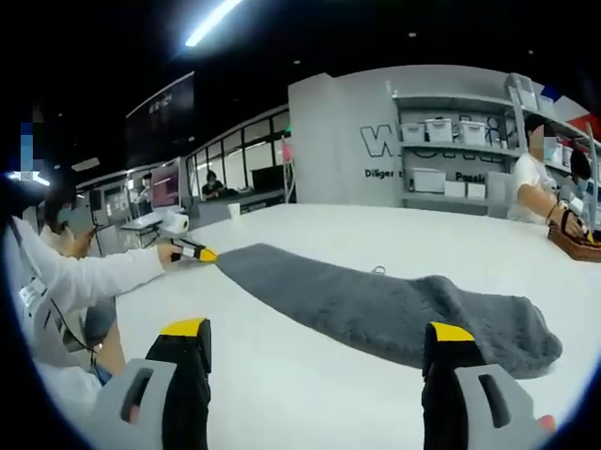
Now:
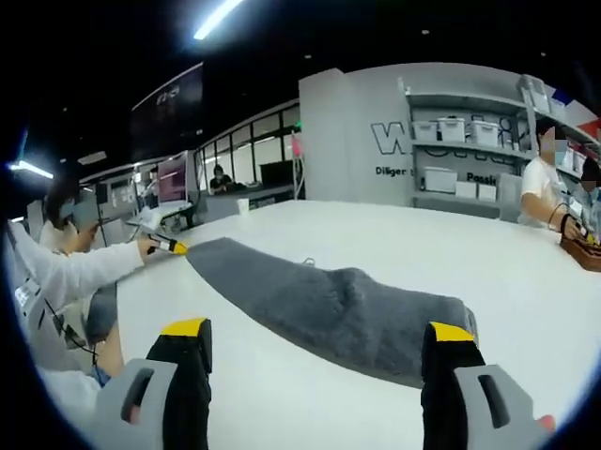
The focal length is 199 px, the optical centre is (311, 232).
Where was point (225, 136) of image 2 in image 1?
[217, 142]
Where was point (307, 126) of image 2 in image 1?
[297, 130]
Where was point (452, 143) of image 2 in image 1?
[440, 144]
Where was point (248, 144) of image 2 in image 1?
[239, 150]
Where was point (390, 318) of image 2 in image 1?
[368, 305]
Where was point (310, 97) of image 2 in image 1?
[299, 102]
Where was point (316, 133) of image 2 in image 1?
[306, 138]
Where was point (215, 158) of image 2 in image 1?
[207, 164]
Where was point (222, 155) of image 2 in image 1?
[213, 161]
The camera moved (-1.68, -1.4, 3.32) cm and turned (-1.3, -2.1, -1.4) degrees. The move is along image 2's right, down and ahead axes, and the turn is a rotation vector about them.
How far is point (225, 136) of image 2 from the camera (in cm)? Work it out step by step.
Match in image 1: (217, 142)
Lens distortion: too large to triangulate
Depth by eye ≈ 508.4 cm
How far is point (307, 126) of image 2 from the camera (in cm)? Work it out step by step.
Match in image 1: (297, 130)
Lens distortion: too large to triangulate
Depth by eye ≈ 283.4 cm
